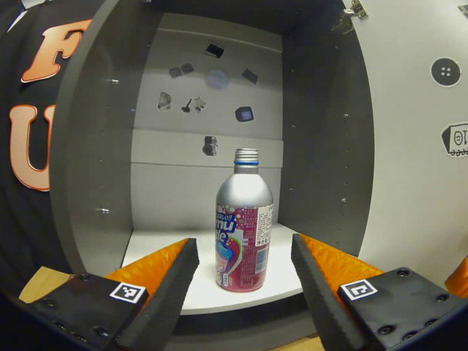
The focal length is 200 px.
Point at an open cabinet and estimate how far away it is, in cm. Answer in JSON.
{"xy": [102, 124], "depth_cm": 17.9}
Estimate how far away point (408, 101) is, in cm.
18.8
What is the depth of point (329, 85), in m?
0.348
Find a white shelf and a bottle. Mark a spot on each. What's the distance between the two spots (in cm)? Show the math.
White shelf: at (275, 291), depth: about 18.7 cm
Bottle: at (243, 221), depth: about 18.3 cm
Difference in the image plane: about 12.4 cm
Depth difference = 18.7 - 18.3 = 0.4 cm
Distance = sqrt(difference in the image plane^2 + depth difference^2) = sqrt(12.4^2 + 0.4^2) = 12.4 cm
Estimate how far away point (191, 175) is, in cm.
40.8
